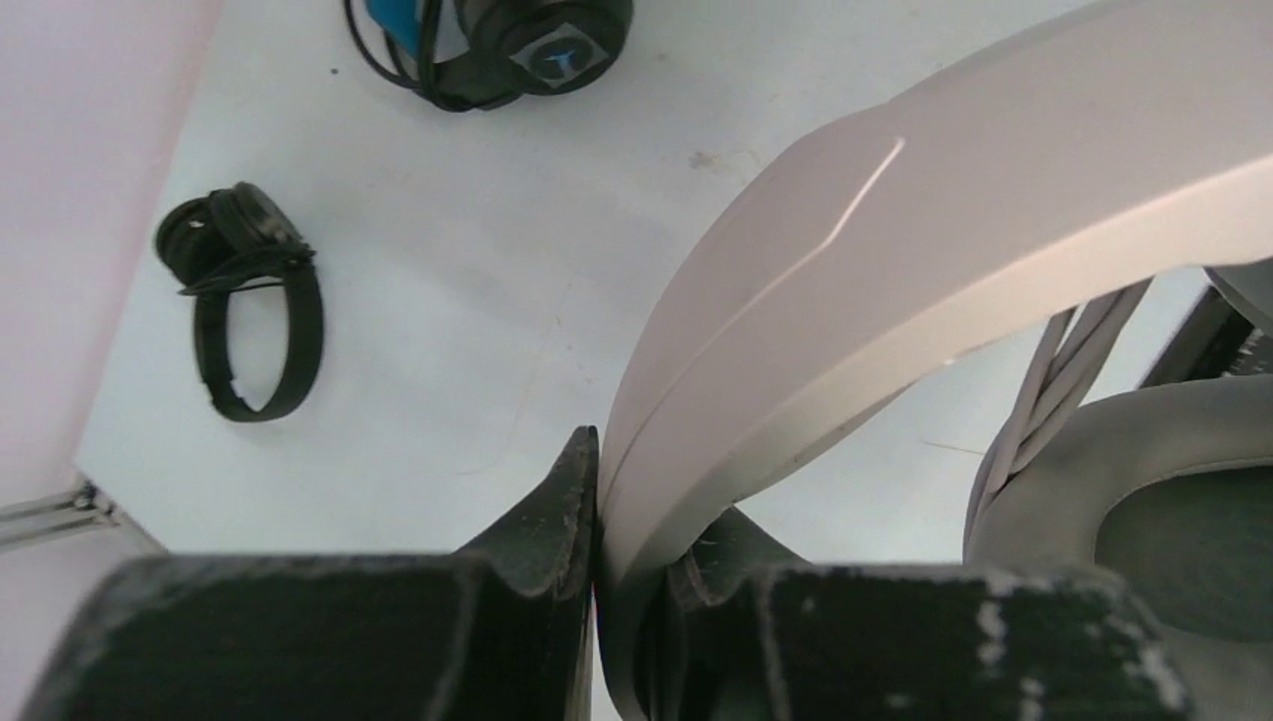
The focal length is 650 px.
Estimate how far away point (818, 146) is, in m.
0.09
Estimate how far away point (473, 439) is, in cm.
46.0
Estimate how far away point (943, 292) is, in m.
0.06
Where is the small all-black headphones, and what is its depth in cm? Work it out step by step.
Position in the image: (227, 239)
Edges: (213, 191), (291, 410)
Apparent span = √((291 - 213)² + (410 - 191)²) = 232 px
Real span ≈ 16.3 cm
Depth = focal length · real span / apparent span = 650 · 16.3 / 232 = 45.7 cm
